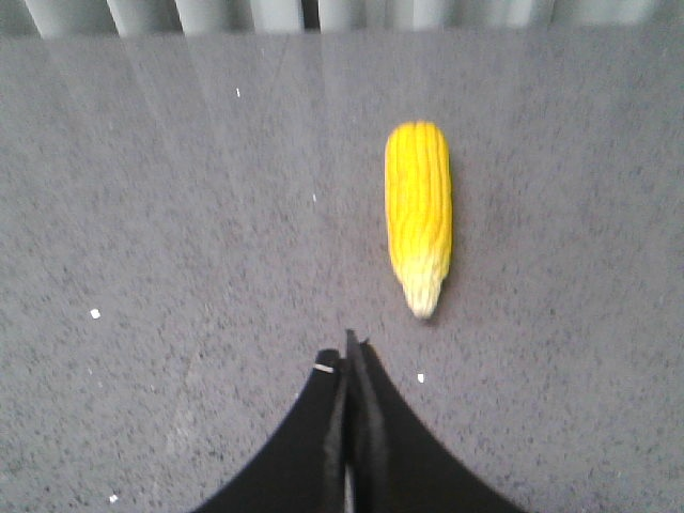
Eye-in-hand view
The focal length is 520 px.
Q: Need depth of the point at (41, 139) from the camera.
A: 52.1 centimetres.
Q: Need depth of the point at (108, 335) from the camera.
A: 36.2 centimetres.
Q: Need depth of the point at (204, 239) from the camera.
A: 41.8 centimetres.
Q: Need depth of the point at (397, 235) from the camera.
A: 36.0 centimetres.
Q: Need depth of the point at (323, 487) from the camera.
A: 6.5 centimetres.
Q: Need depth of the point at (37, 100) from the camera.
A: 57.2 centimetres.
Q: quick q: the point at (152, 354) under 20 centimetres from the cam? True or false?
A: False.
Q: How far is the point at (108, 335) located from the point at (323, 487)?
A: 33.6 centimetres.
